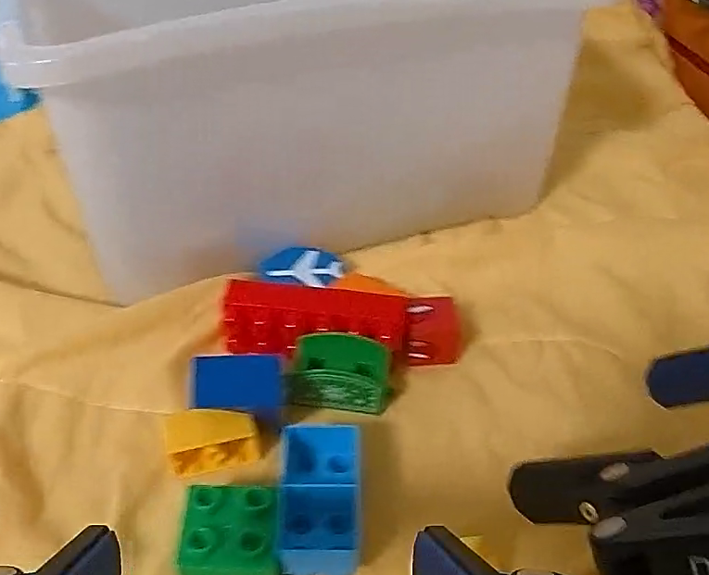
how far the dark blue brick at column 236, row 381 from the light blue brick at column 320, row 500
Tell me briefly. roughly 1.9in
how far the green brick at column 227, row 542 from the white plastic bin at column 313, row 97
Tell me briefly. roughly 6.5in
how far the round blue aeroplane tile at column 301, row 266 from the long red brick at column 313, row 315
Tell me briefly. roughly 1.9in
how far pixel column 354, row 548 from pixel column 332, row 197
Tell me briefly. roughly 6.3in
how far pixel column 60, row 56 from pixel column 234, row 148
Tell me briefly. roughly 3.1in
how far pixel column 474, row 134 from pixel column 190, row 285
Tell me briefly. roughly 5.7in
